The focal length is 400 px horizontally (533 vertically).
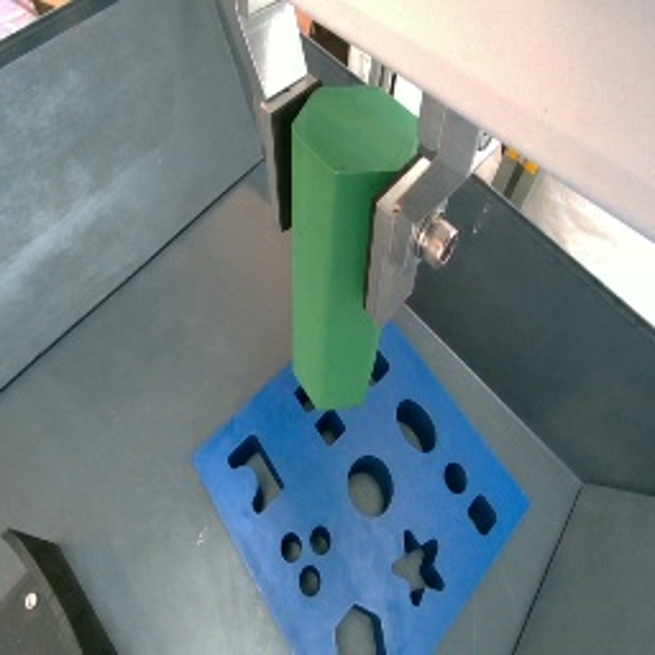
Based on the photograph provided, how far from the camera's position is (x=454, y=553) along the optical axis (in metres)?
0.35

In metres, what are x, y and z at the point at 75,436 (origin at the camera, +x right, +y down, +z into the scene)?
(-0.263, 0.088, 0.426)

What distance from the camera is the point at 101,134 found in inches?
18.52

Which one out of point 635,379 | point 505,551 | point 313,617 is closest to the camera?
point 313,617

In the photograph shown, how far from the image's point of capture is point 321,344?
0.15 meters

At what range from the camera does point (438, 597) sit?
34.0 cm

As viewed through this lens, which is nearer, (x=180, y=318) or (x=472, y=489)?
(x=472, y=489)

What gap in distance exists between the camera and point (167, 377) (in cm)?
45.5

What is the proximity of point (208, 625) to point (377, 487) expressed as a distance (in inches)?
7.44

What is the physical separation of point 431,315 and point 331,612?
27.7cm

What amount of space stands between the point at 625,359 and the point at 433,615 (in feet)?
0.79

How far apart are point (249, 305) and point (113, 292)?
16.9 centimetres

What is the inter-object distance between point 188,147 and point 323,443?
13.65 inches

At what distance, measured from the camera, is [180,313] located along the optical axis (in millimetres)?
486

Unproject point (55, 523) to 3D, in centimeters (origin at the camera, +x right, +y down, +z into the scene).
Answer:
(-26.4, 14.6, 39.3)

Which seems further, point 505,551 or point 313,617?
point 505,551

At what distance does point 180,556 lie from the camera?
0.39 metres

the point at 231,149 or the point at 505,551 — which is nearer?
the point at 505,551

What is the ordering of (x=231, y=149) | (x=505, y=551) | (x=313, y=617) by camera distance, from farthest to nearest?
1. (x=231, y=149)
2. (x=505, y=551)
3. (x=313, y=617)

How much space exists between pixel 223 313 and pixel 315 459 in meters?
0.19

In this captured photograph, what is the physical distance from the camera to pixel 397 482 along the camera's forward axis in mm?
375

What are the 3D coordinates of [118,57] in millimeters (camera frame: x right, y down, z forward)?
(-242, -244, 475)

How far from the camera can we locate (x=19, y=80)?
426 millimetres
